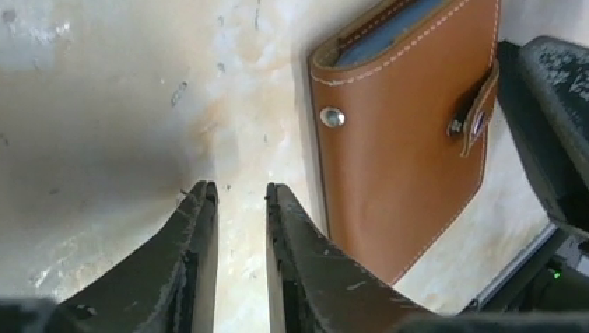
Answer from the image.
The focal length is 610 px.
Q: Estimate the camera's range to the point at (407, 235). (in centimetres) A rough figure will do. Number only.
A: 23
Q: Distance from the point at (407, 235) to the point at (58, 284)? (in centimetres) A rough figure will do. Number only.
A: 13
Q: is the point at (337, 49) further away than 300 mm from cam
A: no
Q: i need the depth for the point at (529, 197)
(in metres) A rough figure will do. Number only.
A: 0.39
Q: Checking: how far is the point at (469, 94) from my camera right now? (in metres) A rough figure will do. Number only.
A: 0.22
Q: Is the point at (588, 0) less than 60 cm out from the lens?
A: yes
